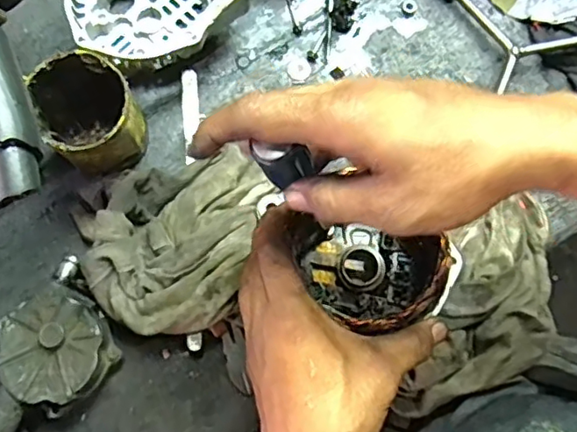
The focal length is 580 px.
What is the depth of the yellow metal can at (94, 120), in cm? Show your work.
Opposite edges: (58, 54), (113, 172)
True size ~ 10.3 cm
Apparent size = sqrt((113 - 58)**2 + (172 - 54)**2) = 130 px
Depth = focal length * true size / apparent size = 580 * 10.3 / 130 = 46.0 cm
